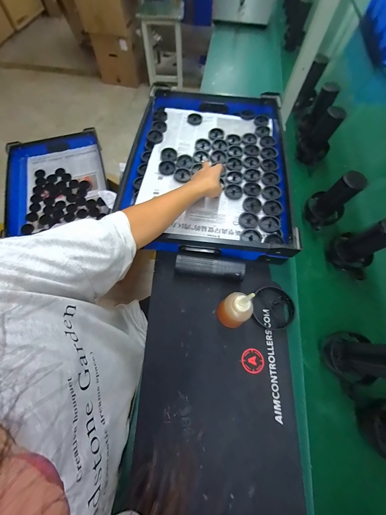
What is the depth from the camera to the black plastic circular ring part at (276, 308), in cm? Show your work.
Opposite edges: (271, 286), (271, 330)
Physical span parallel to the image plane ≈ 10.2 cm
Apparent span = 330 - 286 = 44 px
Focal length ≈ 200 px
Depth = focal length * physical span / apparent span = 200 * 10.2 / 44 = 46.4 cm
